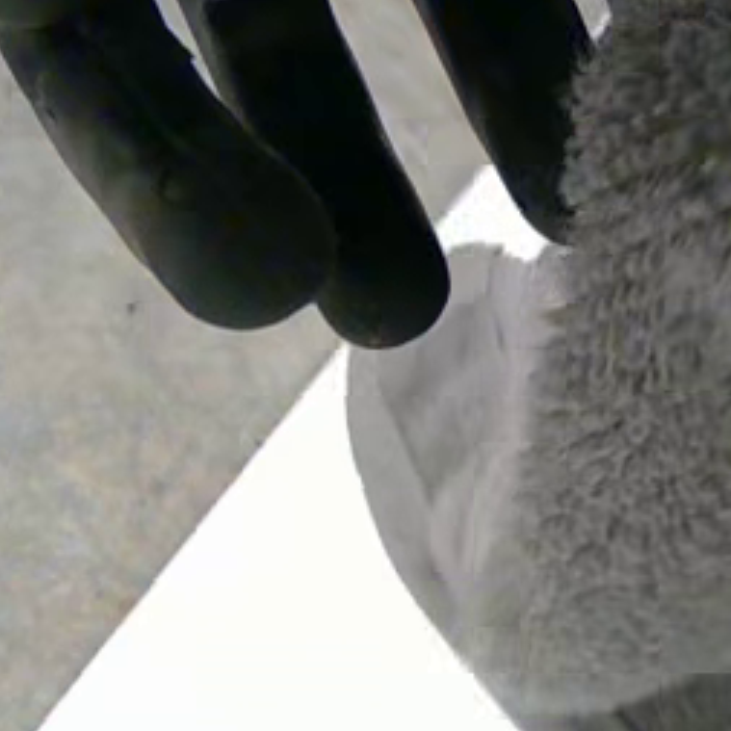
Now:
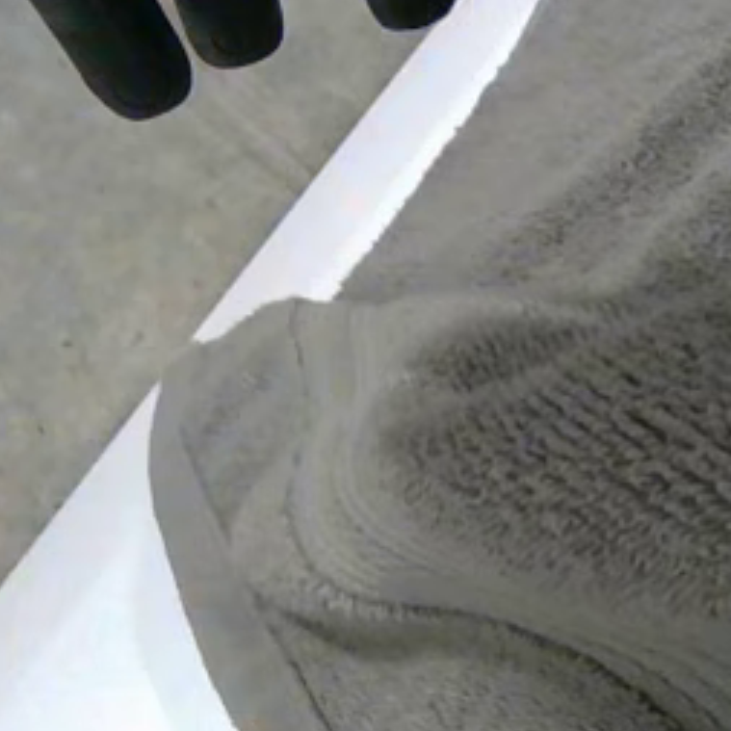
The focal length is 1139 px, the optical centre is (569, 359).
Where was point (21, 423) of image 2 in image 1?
[226, 364]
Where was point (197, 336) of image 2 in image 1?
hidden
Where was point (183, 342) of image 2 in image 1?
hidden
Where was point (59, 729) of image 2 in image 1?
[292, 656]
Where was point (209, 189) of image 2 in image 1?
[411, 142]
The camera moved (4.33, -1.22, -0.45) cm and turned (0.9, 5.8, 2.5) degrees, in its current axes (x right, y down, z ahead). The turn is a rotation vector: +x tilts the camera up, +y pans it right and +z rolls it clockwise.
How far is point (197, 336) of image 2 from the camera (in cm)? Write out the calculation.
In image 1: hidden, so can't triangulate
Depth by eye ≈ 63.1 cm
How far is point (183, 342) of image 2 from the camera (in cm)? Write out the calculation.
In image 1: hidden, so can't triangulate
Depth by eye ≈ 63.6 cm
